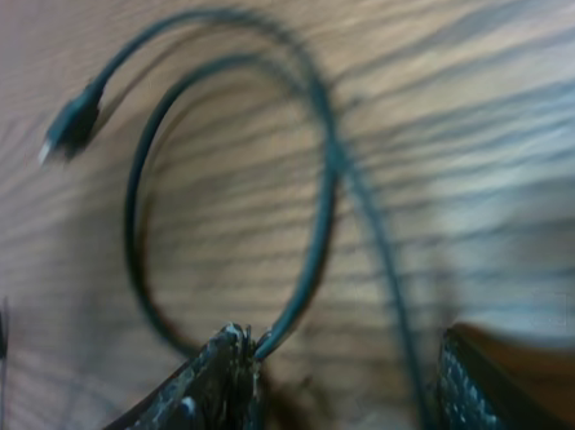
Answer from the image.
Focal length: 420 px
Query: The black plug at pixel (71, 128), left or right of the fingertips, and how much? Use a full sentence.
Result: Seen from the wrist camera, the black plug at pixel (71, 128) is offset from the fingertips by 12.4 centimeters to the left.
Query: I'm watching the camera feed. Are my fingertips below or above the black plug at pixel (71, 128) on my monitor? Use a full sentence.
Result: In the photo, the fingertips are below the black plug at pixel (71, 128).
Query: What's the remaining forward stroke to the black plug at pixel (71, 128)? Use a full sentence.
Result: For the fingertips to be even with the black plug at pixel (71, 128), the arm must advance 10.7 centimeters.
